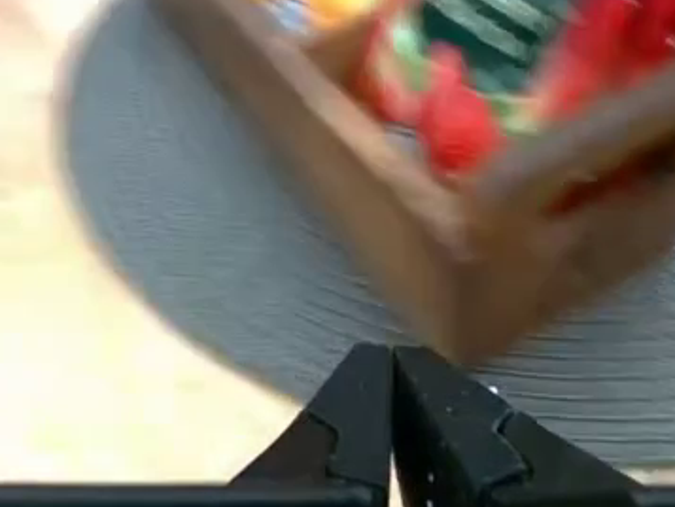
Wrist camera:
nearer item, point <604, 216> vs point <568, 454>: point <568, 454>
point <587, 233> distance from lens: 13.6 centimeters
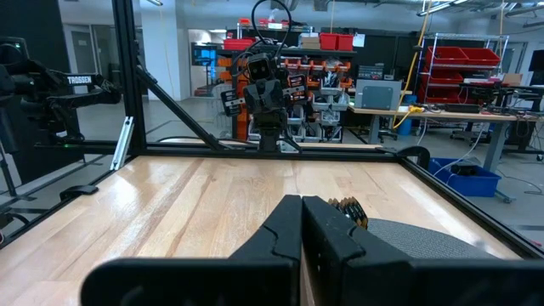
nearer item, point <354, 206> vs point <417, 76>: point <354, 206>
point <450, 201> distance from lens: 54.5 centimeters
